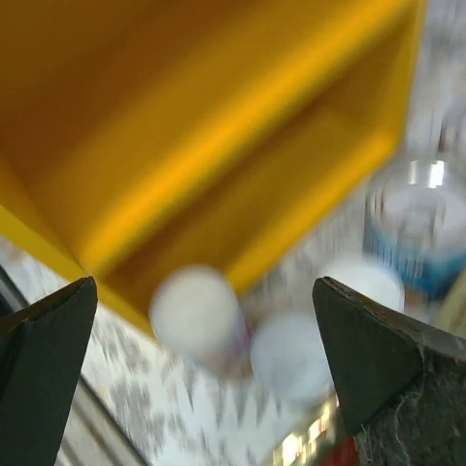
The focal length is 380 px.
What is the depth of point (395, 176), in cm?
29.6
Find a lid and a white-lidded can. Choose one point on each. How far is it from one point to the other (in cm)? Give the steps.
Lid: at (288, 359), depth ≈ 28.9 cm
White-lidded can: at (196, 315), depth ≈ 27.3 cm
Offset across the image ≈ 7.9 cm
Depth offset = 28.9 − 27.3 = 1.6 cm
Distance = √(offset across the image² + depth offset²) = √(7.9² + 1.6²) = 8.1 cm
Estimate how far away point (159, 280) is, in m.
0.429
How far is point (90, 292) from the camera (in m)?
0.143
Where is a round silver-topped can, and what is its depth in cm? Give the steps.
Position in the image: (429, 214)
Edges: (388, 264), (457, 172)
Size in pixels = √((457 − 388)² + (264 − 172)²) = 115 px
Real size ≈ 8.4 cm
Distance = focal length × real size ÷ size in pixels = 380 × 8.4 ÷ 115 = 27.8 cm
